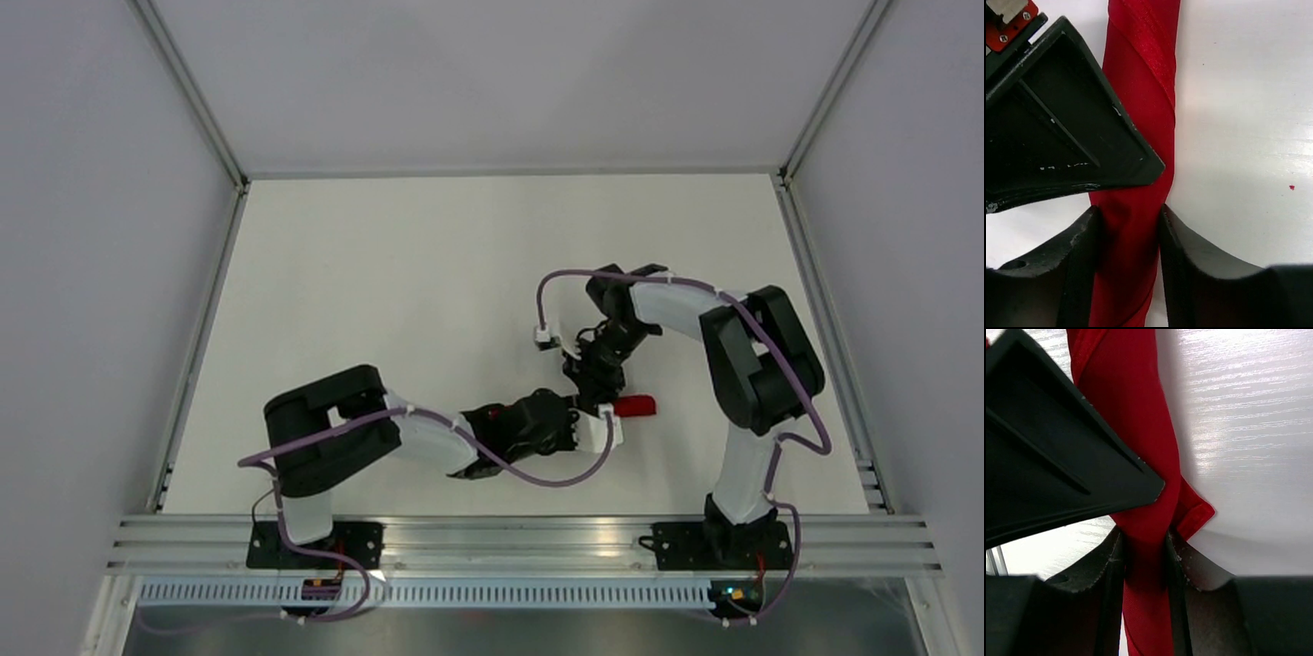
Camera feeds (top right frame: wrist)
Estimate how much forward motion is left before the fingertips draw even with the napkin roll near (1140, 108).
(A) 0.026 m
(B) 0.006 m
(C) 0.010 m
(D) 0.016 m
A
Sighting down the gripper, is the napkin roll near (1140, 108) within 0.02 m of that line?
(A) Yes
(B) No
B
